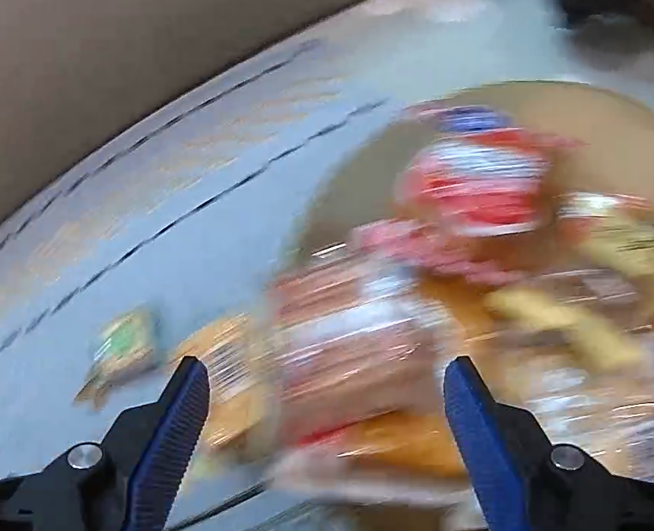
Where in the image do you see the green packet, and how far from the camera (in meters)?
[130, 344], 0.306 meters

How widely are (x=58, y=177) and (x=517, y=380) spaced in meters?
0.478

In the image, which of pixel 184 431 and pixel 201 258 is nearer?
pixel 184 431

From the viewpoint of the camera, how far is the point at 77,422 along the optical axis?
29.7cm

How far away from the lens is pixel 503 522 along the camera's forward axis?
0.075 m

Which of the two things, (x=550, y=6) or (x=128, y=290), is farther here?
(x=550, y=6)

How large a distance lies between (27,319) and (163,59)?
290 millimetres

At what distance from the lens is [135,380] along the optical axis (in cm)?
30.3

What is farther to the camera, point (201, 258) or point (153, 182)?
point (153, 182)

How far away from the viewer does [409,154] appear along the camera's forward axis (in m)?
0.254

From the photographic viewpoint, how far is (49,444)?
0.960ft

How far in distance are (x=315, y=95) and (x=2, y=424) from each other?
1.315 feet

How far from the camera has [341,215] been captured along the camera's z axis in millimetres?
242

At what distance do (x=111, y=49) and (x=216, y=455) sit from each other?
386 mm

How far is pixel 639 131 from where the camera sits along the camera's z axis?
0.746 ft

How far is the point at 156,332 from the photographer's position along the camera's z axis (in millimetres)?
316

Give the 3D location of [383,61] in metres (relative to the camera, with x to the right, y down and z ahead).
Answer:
(0.052, -0.186, 0.400)

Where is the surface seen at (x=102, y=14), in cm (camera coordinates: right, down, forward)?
(-22.0, -24.3, 37.3)
